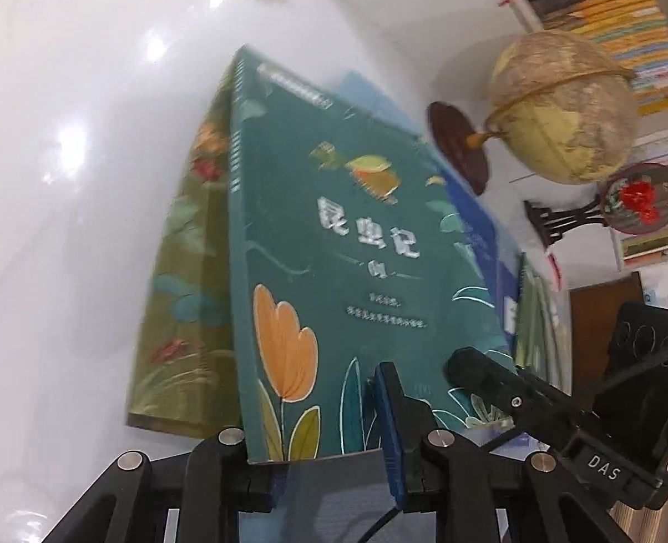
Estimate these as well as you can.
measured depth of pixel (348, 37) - 30.6 cm
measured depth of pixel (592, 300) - 78.4 cm
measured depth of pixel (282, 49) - 23.1 cm
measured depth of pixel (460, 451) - 7.0 cm
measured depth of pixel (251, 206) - 12.9 cm
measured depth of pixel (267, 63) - 17.5 cm
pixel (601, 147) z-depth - 24.3 cm
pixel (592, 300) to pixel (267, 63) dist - 101.8 cm
